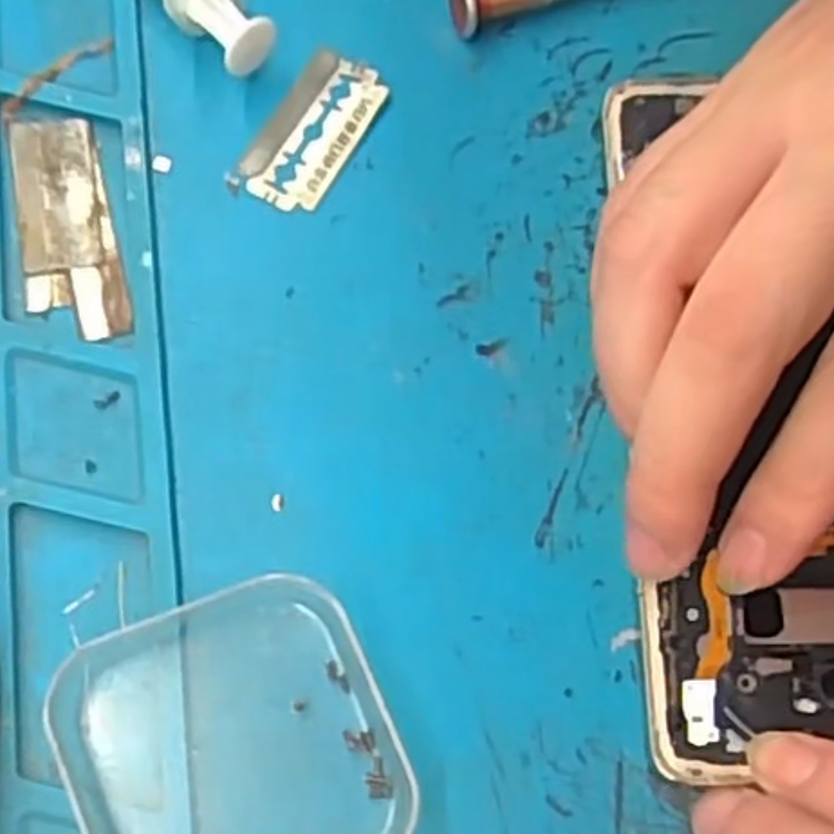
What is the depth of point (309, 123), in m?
0.253
